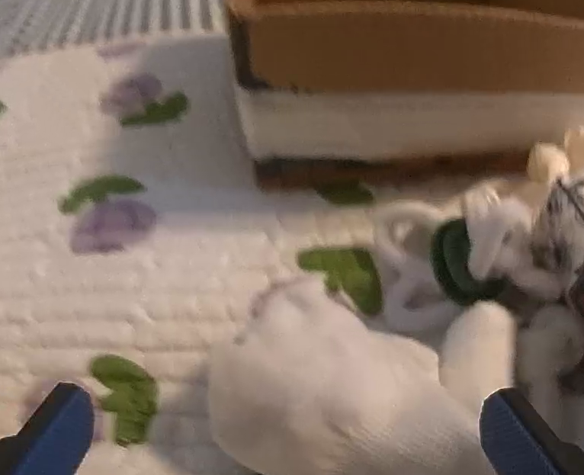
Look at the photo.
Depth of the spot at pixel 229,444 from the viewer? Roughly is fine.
15 cm
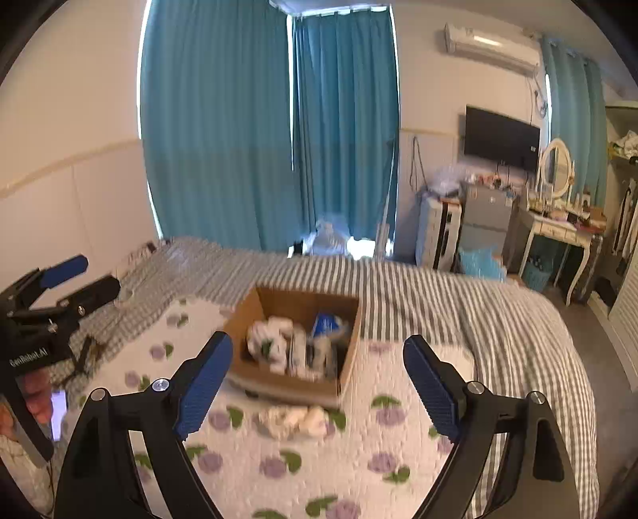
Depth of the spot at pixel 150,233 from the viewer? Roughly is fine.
86 cm
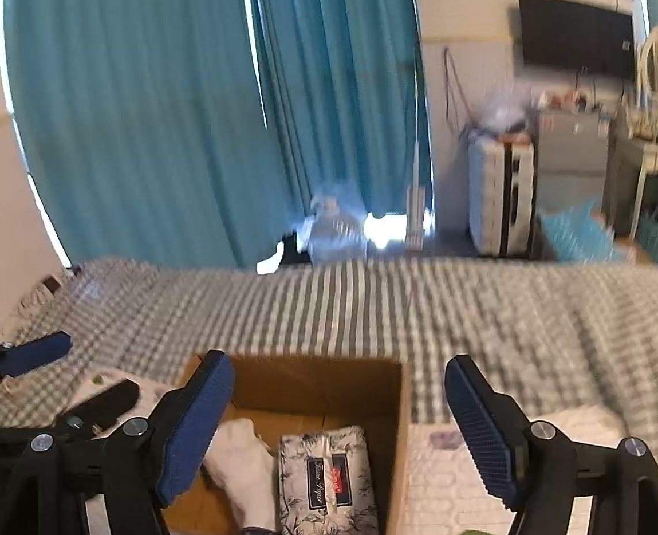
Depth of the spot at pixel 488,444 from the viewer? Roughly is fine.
8 cm
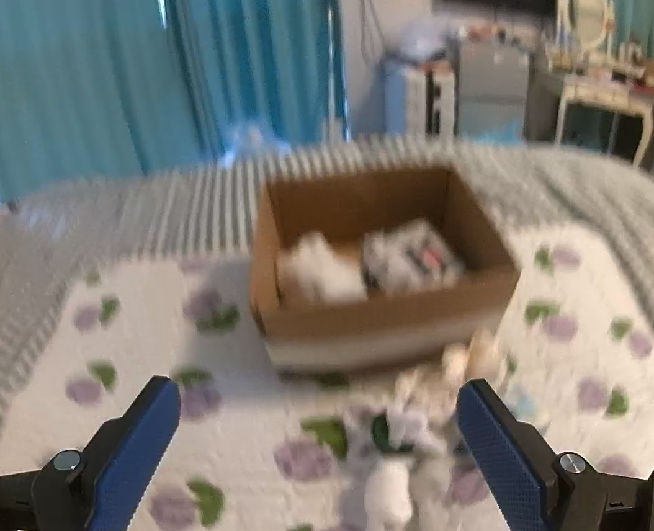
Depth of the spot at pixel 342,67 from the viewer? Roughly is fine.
195 cm
